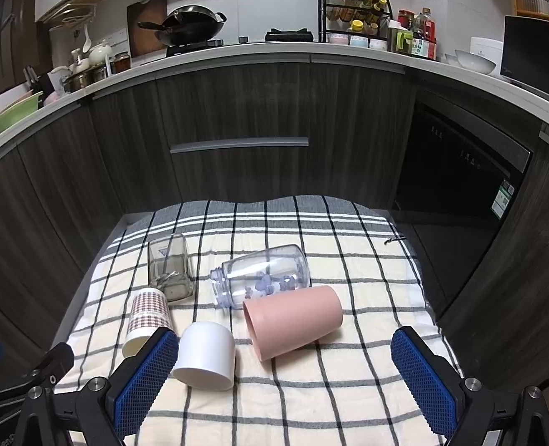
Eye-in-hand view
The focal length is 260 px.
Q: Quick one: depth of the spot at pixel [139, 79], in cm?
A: 81.4 cm.
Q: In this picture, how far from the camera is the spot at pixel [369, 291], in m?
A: 0.350 m.
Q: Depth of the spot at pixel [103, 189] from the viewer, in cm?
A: 105.6 cm.
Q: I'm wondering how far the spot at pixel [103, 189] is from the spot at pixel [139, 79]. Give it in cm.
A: 55.5 cm.
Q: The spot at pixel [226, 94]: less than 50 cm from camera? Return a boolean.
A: False
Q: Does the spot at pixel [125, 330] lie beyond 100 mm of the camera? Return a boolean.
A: True
